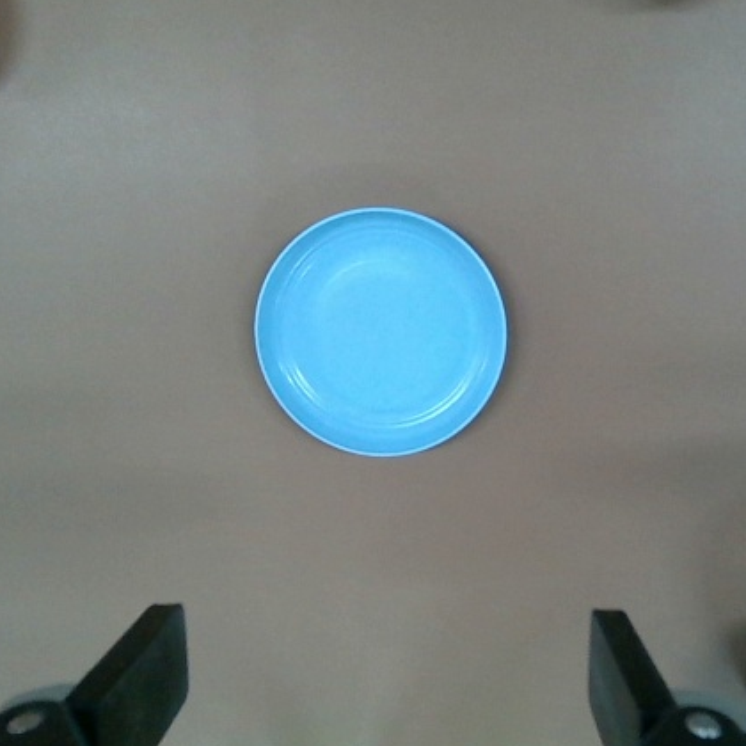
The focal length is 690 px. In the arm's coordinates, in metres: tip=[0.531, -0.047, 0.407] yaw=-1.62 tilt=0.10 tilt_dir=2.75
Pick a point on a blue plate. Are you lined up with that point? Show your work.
Blue plate: pixel (380, 331)
Going straight down, the gripper lands at: (437, 344)
Error right in the picture ~ -0.046 m
Error up in the picture ~ 0.012 m
Picture right, in the arm's axes = (cos(yaw), sin(yaw)) = (cos(-1.62), sin(-1.62)) = (-0.049, -0.999)
Picture up, in the arm's axes = (-sin(yaw), cos(yaw)) = (0.999, -0.049)
Move = error right * picture right + error up * picture up = -0.046 * (-0.049, -0.999) + 0.012 * (0.999, -0.049) = (0.014, 0.045) m
New position = tip + move = (0.531, -0.047) + (0.014, 0.045) = (0.545, -0.002) m
Length of the move = sqrt(0.014**2 + 0.045**2) = 0.047 m
Lined up (within 0.02 m)? 0.047 >= 0.02, so no
